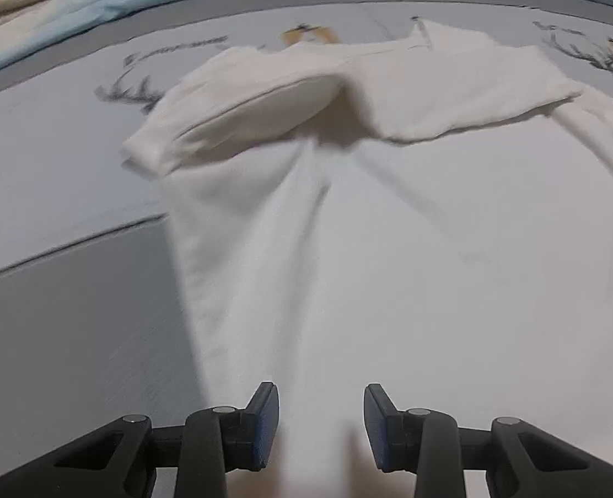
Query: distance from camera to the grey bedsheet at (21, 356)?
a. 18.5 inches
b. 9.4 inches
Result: b
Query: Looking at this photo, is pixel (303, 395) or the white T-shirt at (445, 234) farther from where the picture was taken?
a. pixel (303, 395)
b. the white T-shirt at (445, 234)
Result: b
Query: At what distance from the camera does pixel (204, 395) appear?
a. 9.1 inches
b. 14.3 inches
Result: a
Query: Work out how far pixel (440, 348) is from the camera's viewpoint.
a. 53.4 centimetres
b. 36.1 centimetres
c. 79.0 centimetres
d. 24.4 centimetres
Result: d
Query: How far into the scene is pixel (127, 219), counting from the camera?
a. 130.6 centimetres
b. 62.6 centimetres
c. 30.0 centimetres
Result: c
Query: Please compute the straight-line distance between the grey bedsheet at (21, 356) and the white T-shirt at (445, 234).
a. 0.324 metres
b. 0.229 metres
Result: a
